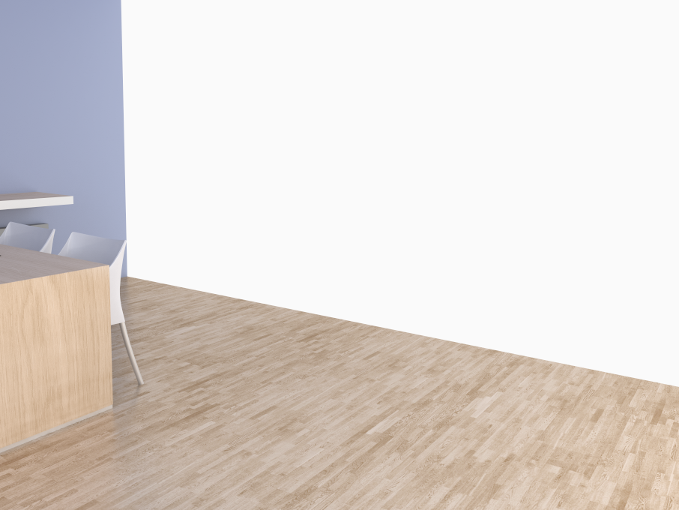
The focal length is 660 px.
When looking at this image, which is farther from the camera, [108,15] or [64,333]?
[108,15]

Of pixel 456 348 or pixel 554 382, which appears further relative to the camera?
pixel 456 348

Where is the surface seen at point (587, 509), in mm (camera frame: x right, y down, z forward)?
(932, 954, 2510)

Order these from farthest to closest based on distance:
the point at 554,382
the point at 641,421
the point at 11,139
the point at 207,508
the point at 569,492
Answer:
1. the point at 11,139
2. the point at 554,382
3. the point at 641,421
4. the point at 569,492
5. the point at 207,508

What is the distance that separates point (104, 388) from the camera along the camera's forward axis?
323cm

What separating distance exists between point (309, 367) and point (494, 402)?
108 cm

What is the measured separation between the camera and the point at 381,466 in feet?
9.16

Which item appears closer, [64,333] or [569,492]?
[569,492]

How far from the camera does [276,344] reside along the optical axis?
4.35m

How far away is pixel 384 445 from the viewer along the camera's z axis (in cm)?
298

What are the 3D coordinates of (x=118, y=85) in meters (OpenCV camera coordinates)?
(-1.96, -1.50, 5.89)

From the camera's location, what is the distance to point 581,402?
3.54m

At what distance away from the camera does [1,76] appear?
4.98m

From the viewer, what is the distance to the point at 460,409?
3.40m

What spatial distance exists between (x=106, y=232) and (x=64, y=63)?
148 cm

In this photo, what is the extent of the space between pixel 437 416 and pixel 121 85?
4.25m

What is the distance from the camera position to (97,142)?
5.77 meters

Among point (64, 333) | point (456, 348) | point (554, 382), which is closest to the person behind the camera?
point (64, 333)

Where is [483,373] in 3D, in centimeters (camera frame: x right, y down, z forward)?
(84, 70, 392)

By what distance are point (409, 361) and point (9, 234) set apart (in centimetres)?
253

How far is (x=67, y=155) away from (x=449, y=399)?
384cm

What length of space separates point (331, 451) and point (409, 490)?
1.44ft

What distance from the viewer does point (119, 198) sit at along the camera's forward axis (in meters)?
6.04
